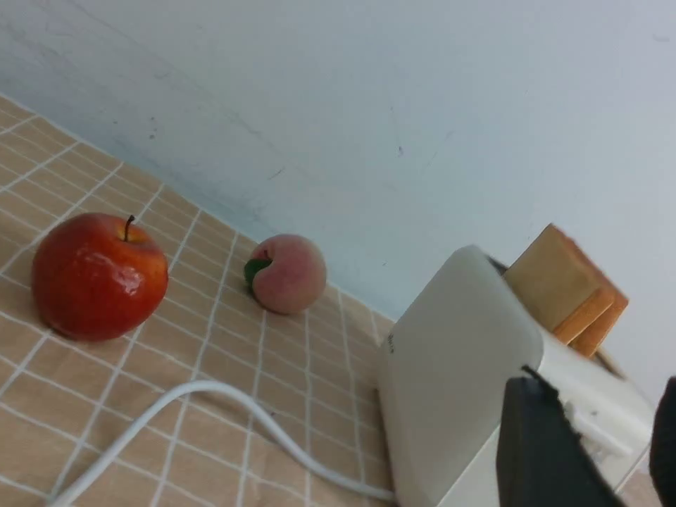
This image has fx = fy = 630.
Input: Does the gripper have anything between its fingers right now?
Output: It doesn't appear to be holding anything, though its dark fingers are close to the lever on the white appliance.
Input: Depth to the toast at pixel [562, 285], please. (in metres) Leave out the unit.
Output: 0.463
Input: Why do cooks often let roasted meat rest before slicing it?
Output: Resting helps the meat hold on to its juices when it is cut.
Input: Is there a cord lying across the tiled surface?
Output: Yes, a white one.
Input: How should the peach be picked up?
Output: Grip it gently around its sides so that it doesn't get bruised.
